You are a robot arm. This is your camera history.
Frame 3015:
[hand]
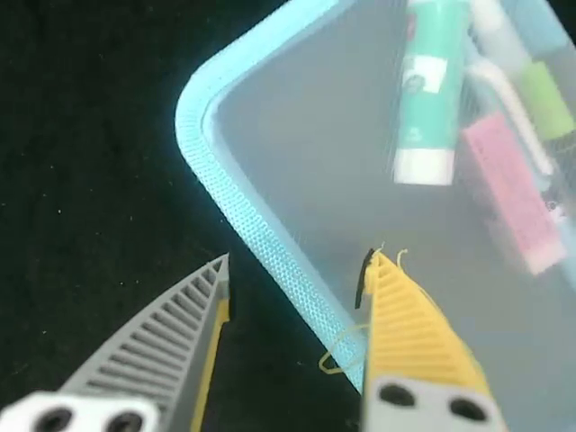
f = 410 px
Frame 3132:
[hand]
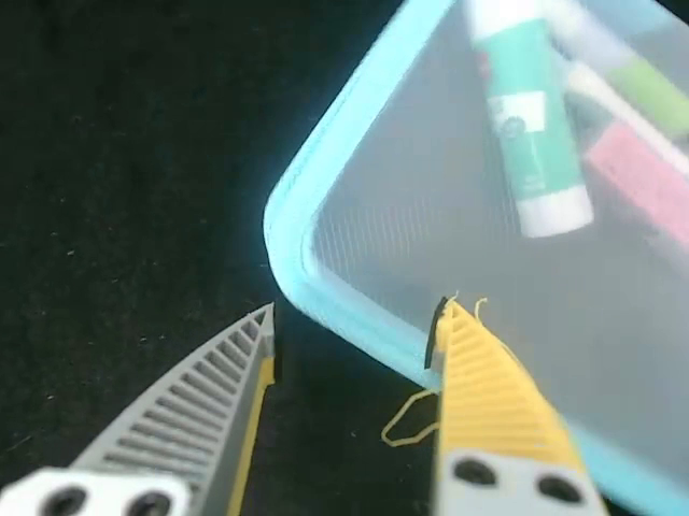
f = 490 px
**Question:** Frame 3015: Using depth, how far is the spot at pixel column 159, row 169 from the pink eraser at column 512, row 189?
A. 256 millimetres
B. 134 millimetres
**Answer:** B. 134 millimetres

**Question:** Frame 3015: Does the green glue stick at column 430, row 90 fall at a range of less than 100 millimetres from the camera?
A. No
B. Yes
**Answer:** A. No

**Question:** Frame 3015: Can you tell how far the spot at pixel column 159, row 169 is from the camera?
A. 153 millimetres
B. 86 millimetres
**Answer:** A. 153 millimetres

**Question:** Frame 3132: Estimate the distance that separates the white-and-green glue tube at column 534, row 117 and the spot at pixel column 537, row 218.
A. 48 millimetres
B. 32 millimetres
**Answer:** B. 32 millimetres

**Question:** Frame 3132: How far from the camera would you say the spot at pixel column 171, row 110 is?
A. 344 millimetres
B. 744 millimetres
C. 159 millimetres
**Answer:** C. 159 millimetres

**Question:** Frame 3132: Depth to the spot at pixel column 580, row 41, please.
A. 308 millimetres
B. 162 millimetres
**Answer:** B. 162 millimetres

